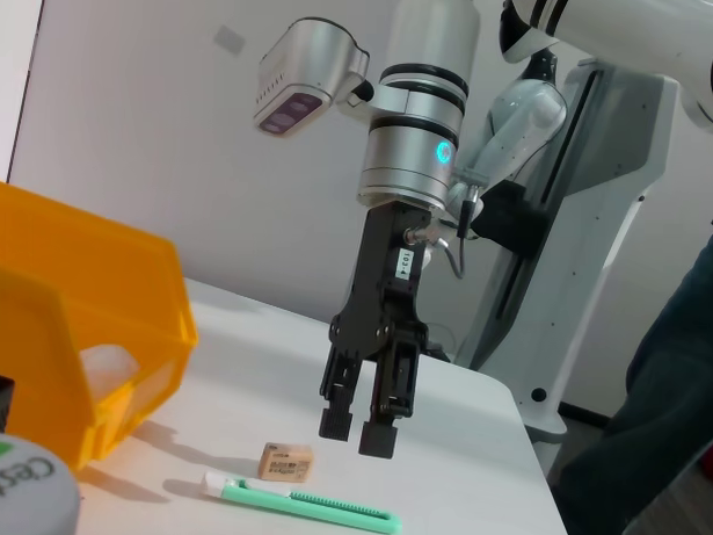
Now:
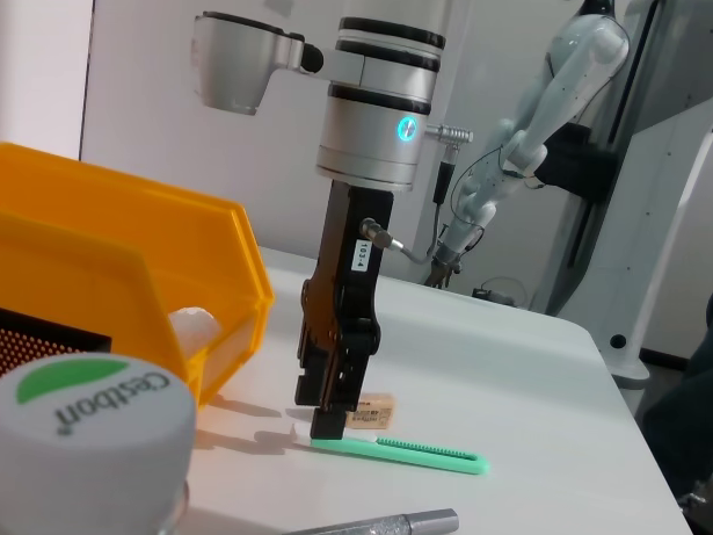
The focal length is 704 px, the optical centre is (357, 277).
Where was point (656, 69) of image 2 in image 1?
[590, 137]
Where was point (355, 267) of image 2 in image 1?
moved
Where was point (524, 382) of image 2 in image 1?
[444, 438]
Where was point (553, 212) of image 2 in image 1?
[486, 264]
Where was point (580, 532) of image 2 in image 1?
out of view
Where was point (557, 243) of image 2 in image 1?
[487, 294]
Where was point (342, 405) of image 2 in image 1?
moved
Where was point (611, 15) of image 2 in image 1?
[552, 82]
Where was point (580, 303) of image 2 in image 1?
[505, 355]
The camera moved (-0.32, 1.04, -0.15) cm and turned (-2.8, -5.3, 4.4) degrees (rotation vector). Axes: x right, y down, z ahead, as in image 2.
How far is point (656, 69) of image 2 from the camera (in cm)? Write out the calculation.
Match in image 1: (590, 137)
Lens distortion: small
With the camera's turn undone = (590, 137) rotated by (2.8, 5.3, -4.4) degrees = (654, 74)
Parallax in y = 74 - 69 = 5 px, too small to triangulate
Depth: about 185.4 cm
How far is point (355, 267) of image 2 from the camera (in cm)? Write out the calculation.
Match in image 1: it moved, so can't triangulate
Depth: about 36.5 cm
